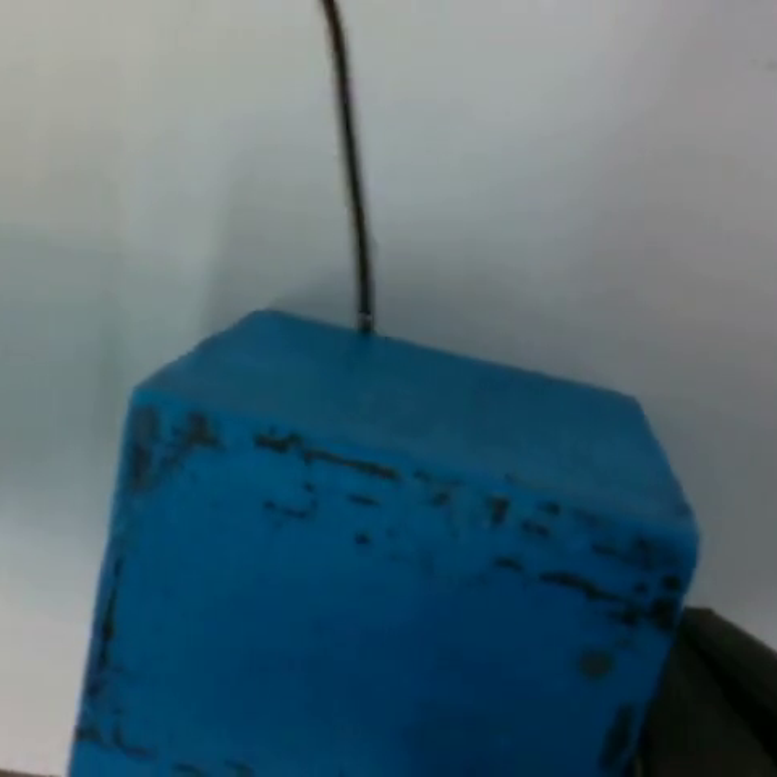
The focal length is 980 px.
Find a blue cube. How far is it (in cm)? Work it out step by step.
Position in the image: (395, 557)
Opposite edges: (112, 534), (675, 625)
Apparent size = √((675 - 112)² + (625 - 534)²) = 570 px
True size ≈ 5.0 cm
Distance from the camera = focal length × true size / apparent size = 980 × 5.0 / 570 = 8.6 cm
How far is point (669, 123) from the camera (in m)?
0.12
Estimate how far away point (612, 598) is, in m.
0.09
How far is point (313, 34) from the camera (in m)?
0.13
